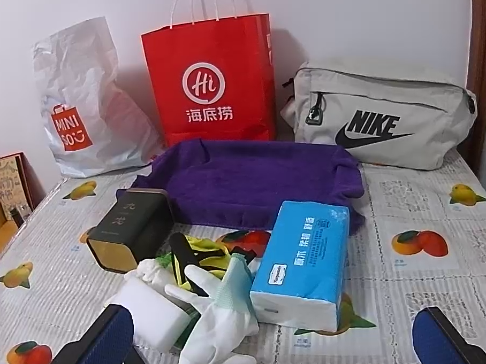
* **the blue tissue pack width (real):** 0.09m
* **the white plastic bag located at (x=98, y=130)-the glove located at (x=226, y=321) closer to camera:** the glove
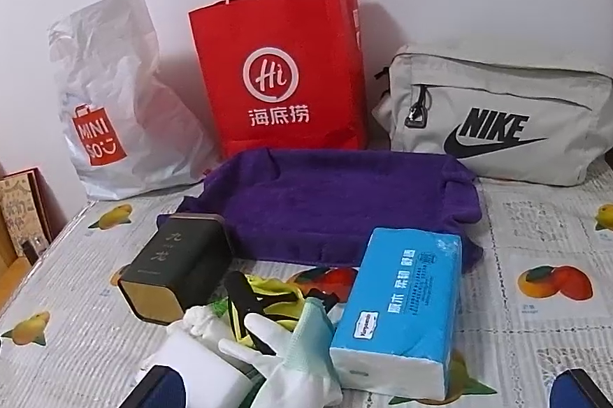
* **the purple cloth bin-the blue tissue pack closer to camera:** the blue tissue pack
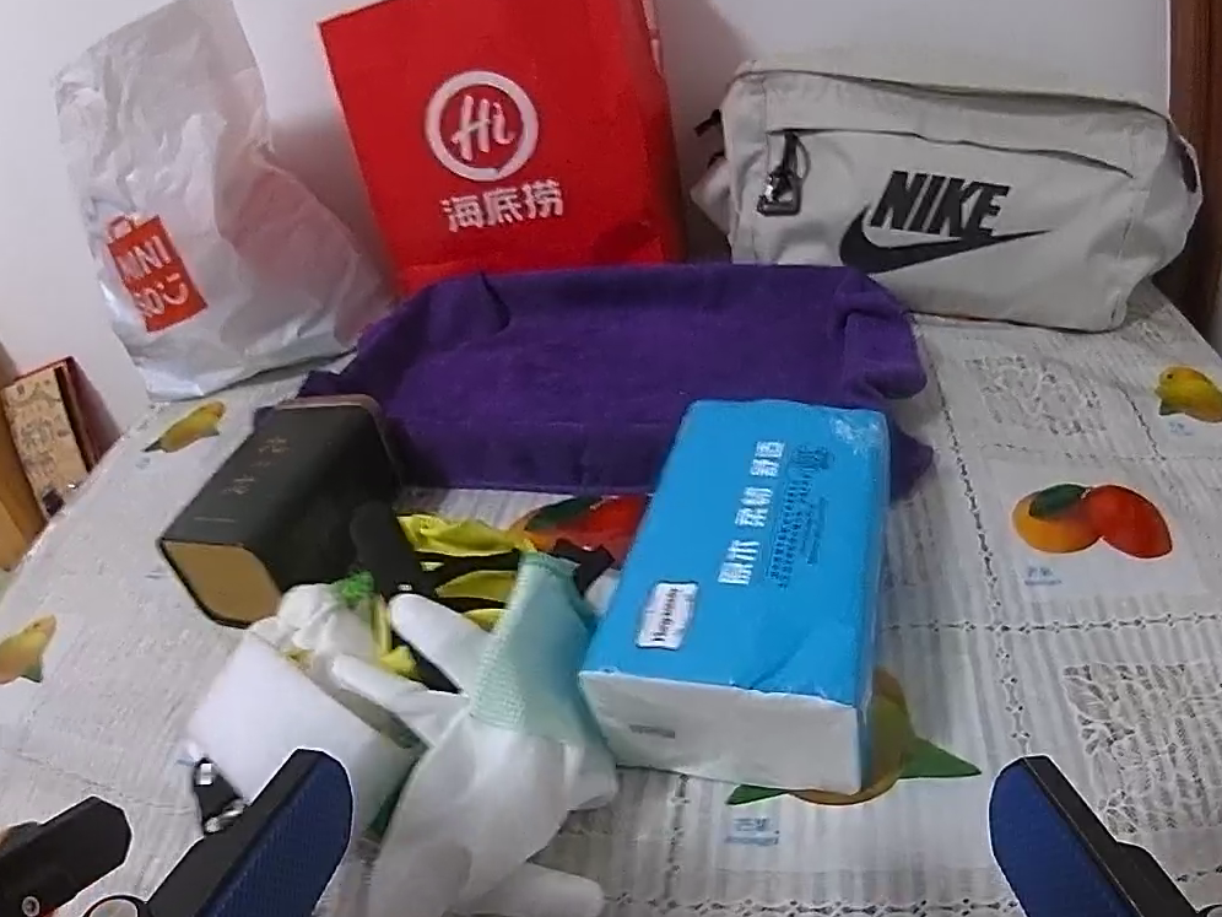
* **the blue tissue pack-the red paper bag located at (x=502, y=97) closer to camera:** the blue tissue pack
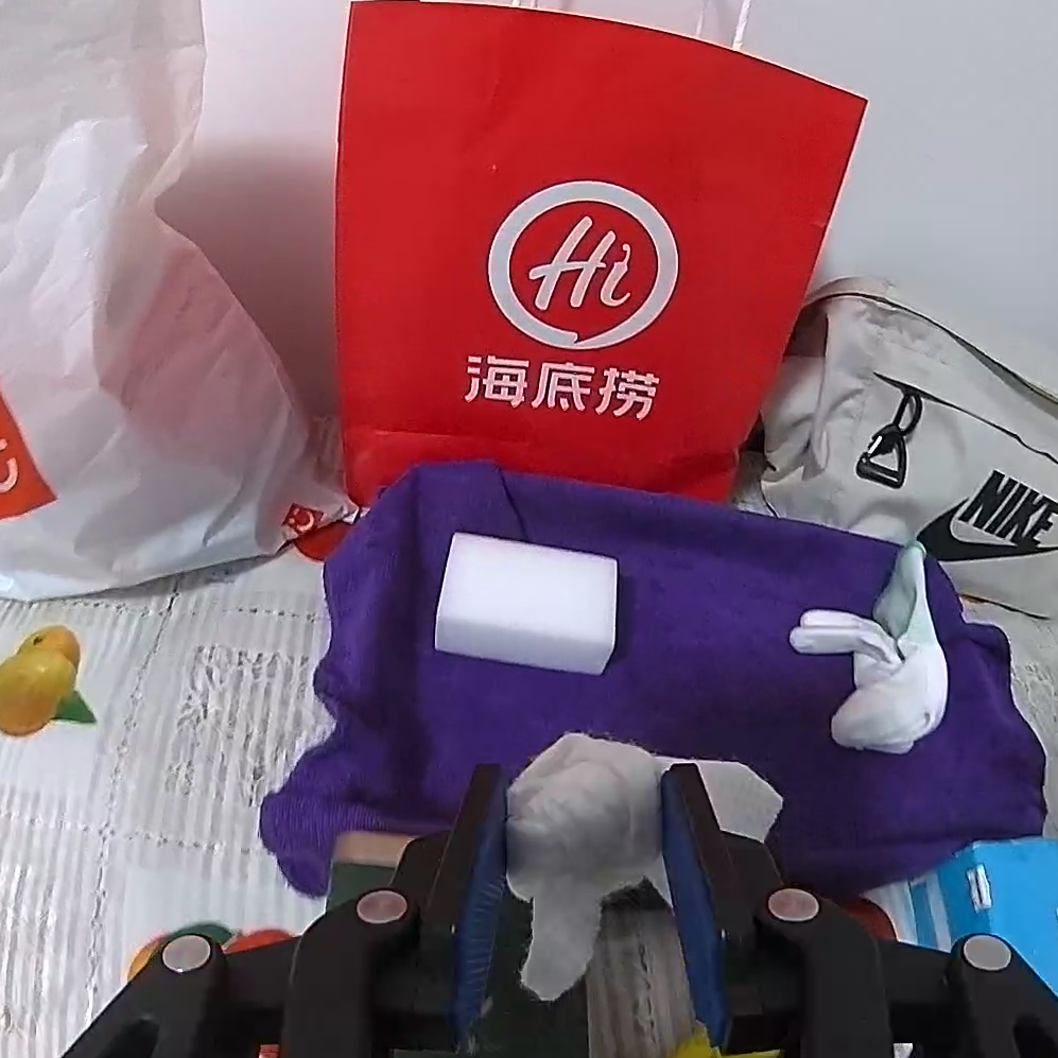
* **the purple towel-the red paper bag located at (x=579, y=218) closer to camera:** the red paper bag
